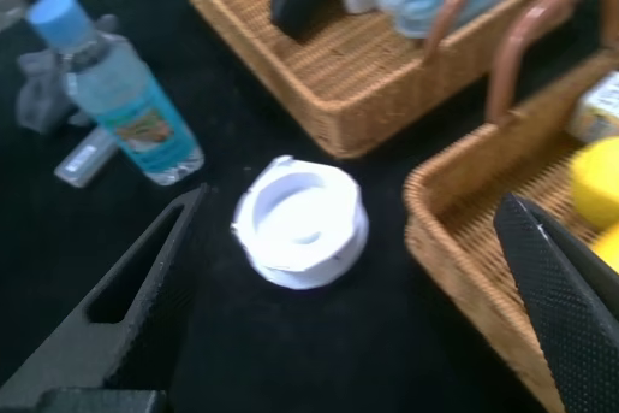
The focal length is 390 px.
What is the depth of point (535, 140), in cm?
30.9
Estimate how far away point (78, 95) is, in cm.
29.1
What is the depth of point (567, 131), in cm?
31.7
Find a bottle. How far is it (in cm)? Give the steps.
Pixel: (115, 92)
Endpoints: (84, 111), (144, 65)
Span in pixels = √((144 − 84)² + (111 − 65)²) = 76 px
True span ≈ 5.8 cm
Distance = focal length × true span ÷ span in pixels = 390 × 5.8 ÷ 76 = 29.8 cm
